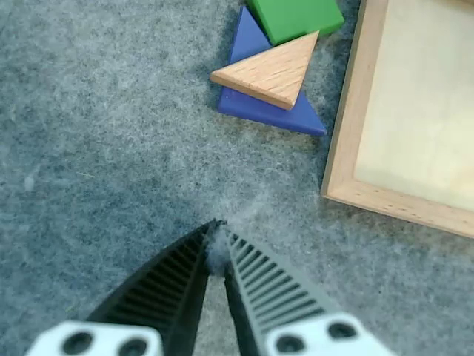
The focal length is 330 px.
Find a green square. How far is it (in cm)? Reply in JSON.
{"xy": [295, 17], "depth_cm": 14.5}
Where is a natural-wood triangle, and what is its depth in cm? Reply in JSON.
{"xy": [269, 70], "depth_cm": 13.2}
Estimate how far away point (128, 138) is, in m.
0.141
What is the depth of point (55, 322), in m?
0.128
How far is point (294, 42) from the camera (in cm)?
13.7
